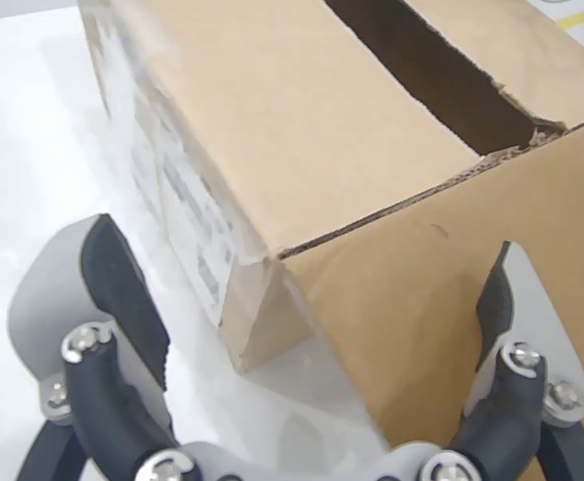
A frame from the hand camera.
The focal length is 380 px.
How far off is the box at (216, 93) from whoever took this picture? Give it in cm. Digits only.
15.8
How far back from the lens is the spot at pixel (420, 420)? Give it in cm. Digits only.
11.0
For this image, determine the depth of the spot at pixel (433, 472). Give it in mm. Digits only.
61
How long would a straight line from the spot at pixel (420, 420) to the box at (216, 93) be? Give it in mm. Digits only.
142
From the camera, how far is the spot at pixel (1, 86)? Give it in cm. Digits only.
33.7
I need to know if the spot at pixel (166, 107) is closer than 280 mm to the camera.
Yes
